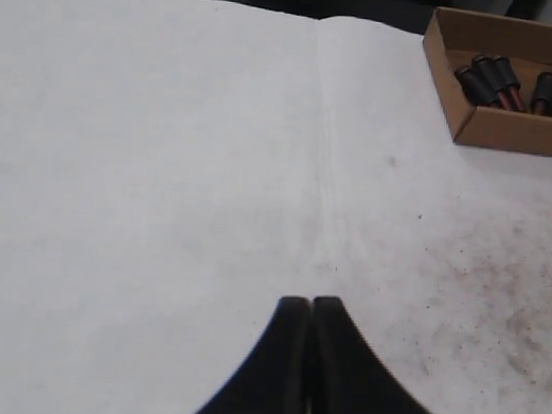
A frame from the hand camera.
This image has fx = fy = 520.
Q1. Find the real distance, not the image one, between the surface at [493, 112] and the surface at [187, 365]. Report lengths in cm.
A1. That's roughly 29.0 centimeters.

Q2. Quick one: the surface at [187, 365] nearer the lens than the surface at [266, 89]? Write 1 for yes and 0 for no.
A2. 1

Q3. does the camera sit more than 22 centimeters from the surface at [2, 121]
Write 1 for yes and 0 for no.
A3. 1

Q4. What is the depth value of the surface at [367, 408]? Report lengths in cm.
A4. Maybe 7.3 centimeters.

Q5. What depth would a depth sensor at the camera report for the surface at [172, 245]? Report lengths in cm.
A5. Approximately 31.7 centimeters.

Q6. How far is the surface at [53, 392] from me, looking through this camera? Report lengths in cm.
A6. Maybe 25.6 centimeters.

